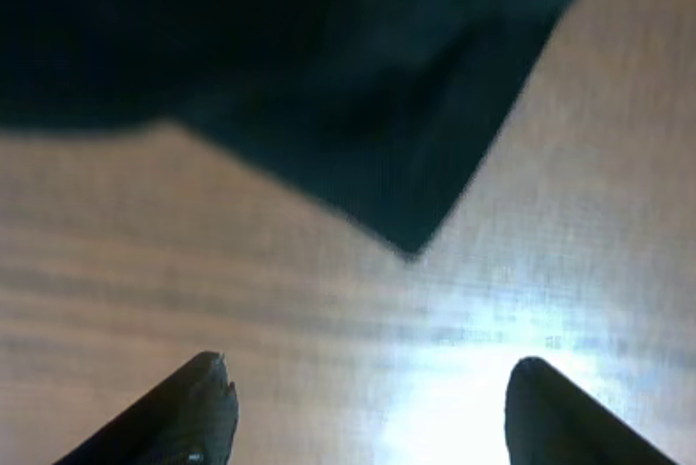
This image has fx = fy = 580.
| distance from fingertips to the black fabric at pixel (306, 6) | 100 millimetres |
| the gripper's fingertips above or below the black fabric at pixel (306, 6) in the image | below |
